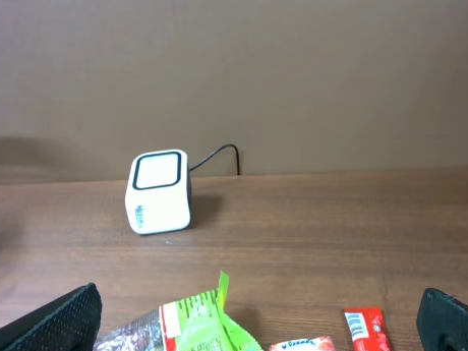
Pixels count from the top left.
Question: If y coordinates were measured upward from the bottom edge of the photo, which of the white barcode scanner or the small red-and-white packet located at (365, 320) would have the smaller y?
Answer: the small red-and-white packet

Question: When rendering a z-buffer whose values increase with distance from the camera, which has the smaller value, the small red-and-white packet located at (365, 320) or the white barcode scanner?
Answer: the small red-and-white packet

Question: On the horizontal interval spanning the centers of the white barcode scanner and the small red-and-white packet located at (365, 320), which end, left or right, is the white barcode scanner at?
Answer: left

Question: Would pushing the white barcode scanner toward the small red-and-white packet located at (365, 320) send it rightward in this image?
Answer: yes

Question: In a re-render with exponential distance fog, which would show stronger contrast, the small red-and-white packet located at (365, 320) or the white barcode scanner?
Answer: the small red-and-white packet

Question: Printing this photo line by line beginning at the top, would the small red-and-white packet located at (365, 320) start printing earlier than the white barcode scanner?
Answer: no

